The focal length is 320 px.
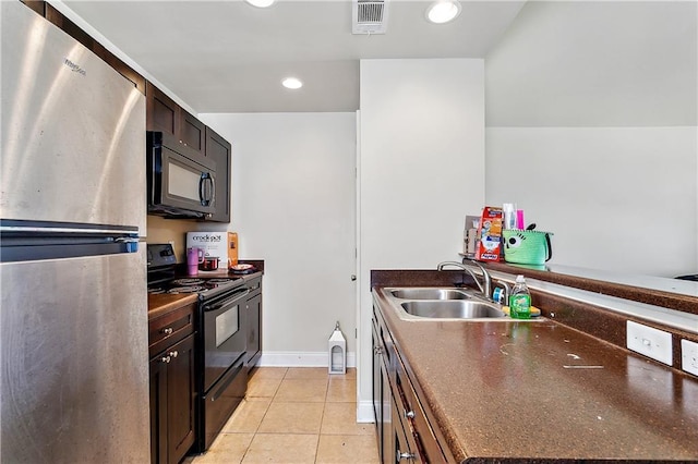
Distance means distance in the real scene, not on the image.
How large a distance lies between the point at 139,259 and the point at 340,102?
2283 millimetres

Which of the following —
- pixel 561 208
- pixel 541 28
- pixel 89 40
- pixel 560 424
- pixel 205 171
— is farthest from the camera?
pixel 561 208

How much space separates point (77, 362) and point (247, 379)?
1872 mm

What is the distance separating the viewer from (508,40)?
213 centimetres

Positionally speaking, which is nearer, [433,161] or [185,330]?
[185,330]

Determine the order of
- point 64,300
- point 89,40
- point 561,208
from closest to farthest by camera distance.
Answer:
1. point 64,300
2. point 89,40
3. point 561,208

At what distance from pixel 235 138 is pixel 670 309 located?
3.26 metres

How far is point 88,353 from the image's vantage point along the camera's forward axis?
0.96 metres

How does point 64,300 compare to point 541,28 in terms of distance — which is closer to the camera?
point 64,300

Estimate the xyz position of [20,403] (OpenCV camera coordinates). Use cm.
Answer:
(-77, 40, 76)

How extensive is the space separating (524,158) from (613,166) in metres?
1.00

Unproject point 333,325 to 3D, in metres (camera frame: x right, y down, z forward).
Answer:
(-0.16, 0.92, 3.15)

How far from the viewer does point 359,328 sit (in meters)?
2.24

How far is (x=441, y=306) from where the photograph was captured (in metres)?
1.79

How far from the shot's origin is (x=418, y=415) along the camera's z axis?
2.58ft

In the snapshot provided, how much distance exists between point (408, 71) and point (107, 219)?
1968mm

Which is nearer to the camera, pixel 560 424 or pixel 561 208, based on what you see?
pixel 560 424

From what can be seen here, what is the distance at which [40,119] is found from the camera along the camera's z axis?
79 centimetres

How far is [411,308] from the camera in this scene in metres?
1.75

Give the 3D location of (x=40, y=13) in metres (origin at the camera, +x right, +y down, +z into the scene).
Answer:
(-1.07, -0.76, 1.12)

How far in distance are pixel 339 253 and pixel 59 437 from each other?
2.43m

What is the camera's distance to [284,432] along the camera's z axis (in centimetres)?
206

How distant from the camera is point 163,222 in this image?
2615mm
